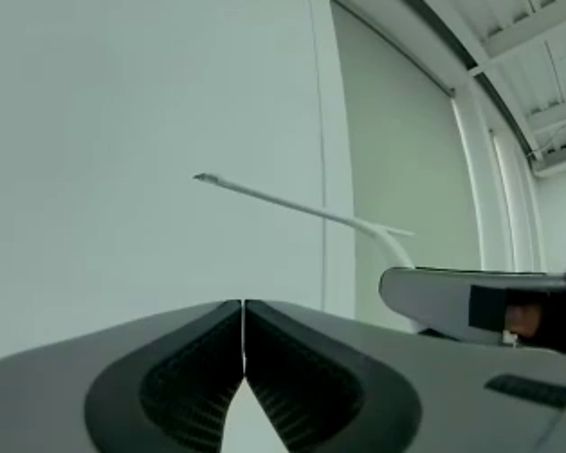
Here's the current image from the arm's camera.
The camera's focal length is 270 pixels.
### Estimate the camera's range to the point at (x=119, y=219).
a. 33.9 cm b. 22.1 cm c. 52.1 cm d. 80.0 cm
a. 33.9 cm

### Estimate the camera's range to the point at (x=343, y=132).
a. 108.2 cm b. 64.1 cm
b. 64.1 cm

### Estimate the camera's range to the point at (x=53, y=271).
a. 28.3 cm b. 16.1 cm
a. 28.3 cm

### Estimate the camera's range to the point at (x=321, y=170).
a. 57.9 cm b. 108.4 cm c. 30.9 cm d. 16.5 cm
a. 57.9 cm

### Estimate the camera's range to the point at (x=390, y=116).
a. 117.6 cm b. 409.2 cm c. 63.0 cm d. 219.4 cm
a. 117.6 cm

### Estimate the camera's range to the point at (x=492, y=85).
a. 211.9 cm b. 150.7 cm
a. 211.9 cm

